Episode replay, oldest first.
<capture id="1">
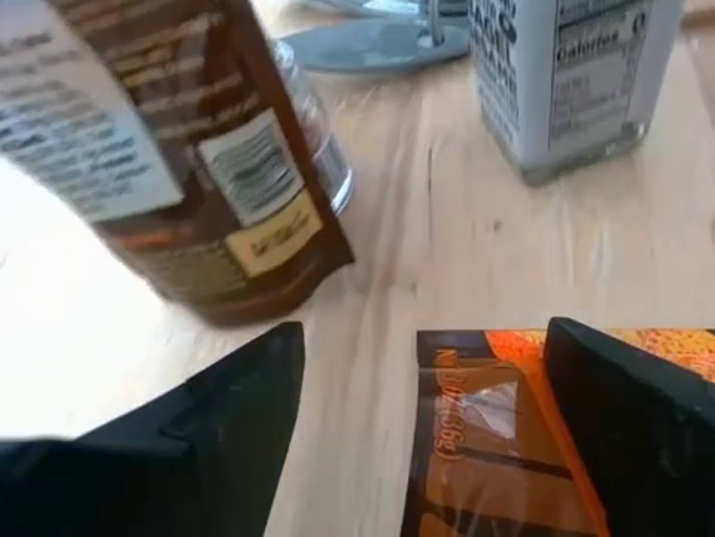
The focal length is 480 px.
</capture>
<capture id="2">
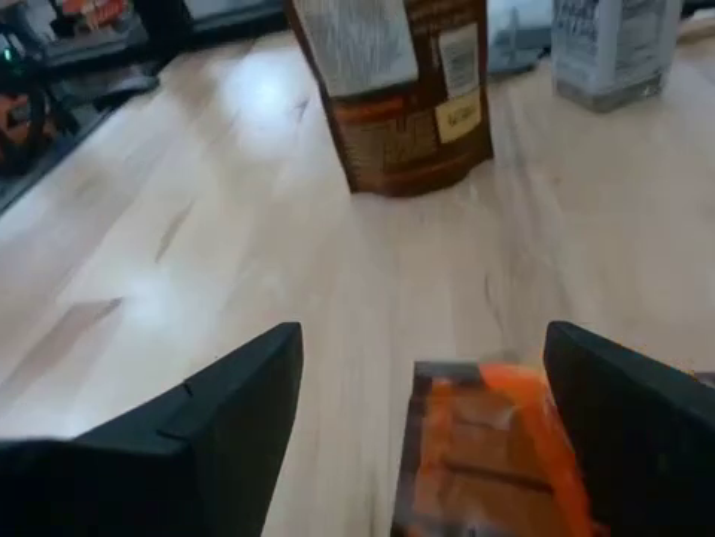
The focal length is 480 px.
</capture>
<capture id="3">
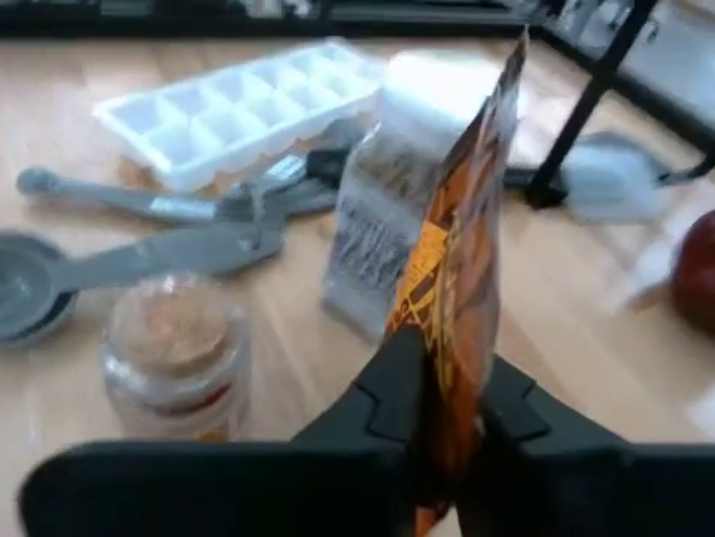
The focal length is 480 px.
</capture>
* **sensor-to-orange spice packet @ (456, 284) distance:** 0.082 m
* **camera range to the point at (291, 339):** 0.201 m
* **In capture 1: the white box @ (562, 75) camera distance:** 0.113 m
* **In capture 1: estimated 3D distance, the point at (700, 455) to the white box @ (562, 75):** 0.088 m
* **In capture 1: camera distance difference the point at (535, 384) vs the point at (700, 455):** 0.045 m
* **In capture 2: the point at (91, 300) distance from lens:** 0.215 m
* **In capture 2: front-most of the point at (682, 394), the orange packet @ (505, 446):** the point at (682, 394)
